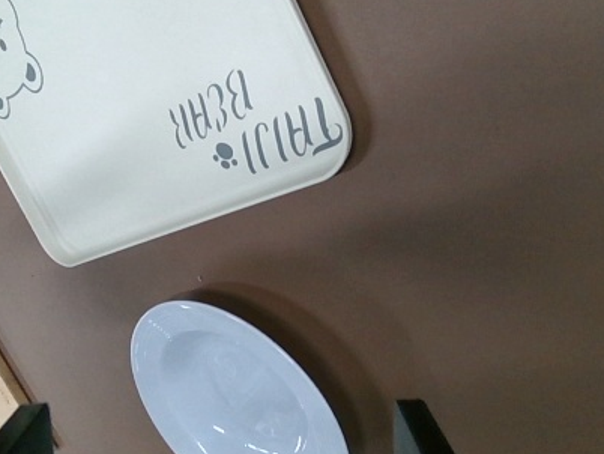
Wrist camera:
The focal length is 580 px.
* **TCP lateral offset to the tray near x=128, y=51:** 3 inches left
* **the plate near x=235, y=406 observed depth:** 20 inches
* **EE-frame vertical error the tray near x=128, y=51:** 5 inches up
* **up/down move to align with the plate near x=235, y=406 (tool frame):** 6 inches down
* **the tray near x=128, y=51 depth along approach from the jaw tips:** 11 inches
